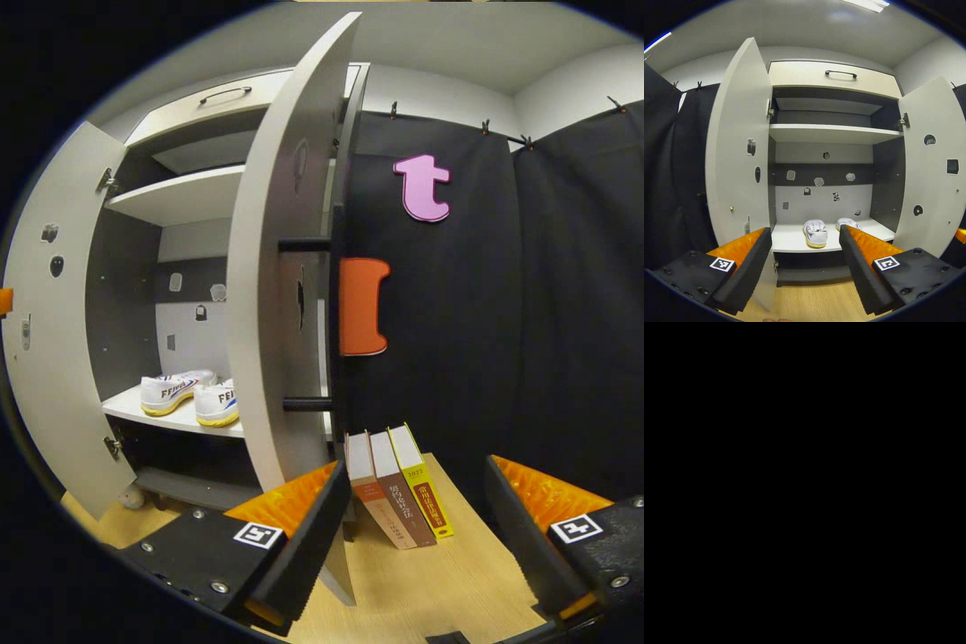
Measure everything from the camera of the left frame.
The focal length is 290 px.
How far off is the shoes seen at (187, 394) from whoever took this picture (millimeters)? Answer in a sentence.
The distance between the lens and the shoes seen at (187, 394) is 530 mm.

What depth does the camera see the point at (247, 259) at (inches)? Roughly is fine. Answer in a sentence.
From where the picture was taken, the point at (247, 259) is about 5 in away.

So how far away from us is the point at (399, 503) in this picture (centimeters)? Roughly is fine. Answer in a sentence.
The point at (399, 503) appears at a camera distance of 37 cm.

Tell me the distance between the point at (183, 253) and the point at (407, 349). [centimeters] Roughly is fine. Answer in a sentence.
The direct distance between the point at (183, 253) and the point at (407, 349) works out to 71 cm.

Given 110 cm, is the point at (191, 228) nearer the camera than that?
Yep

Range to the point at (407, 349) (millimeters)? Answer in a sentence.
In camera coordinates, the point at (407, 349) has a depth of 778 mm.

